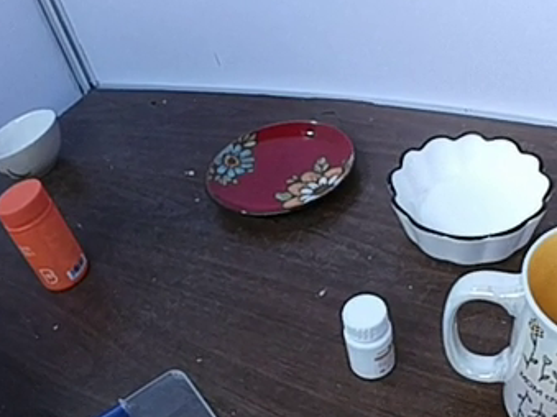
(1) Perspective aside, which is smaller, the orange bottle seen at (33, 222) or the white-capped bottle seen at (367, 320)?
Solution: The white-capped bottle.
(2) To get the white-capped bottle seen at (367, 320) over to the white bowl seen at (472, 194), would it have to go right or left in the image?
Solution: Right.
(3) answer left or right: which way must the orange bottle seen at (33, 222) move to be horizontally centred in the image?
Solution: Right.
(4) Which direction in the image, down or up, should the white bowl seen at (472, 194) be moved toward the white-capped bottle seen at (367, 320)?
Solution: Down.
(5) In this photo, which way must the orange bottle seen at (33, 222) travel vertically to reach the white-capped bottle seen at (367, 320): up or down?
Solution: Down.
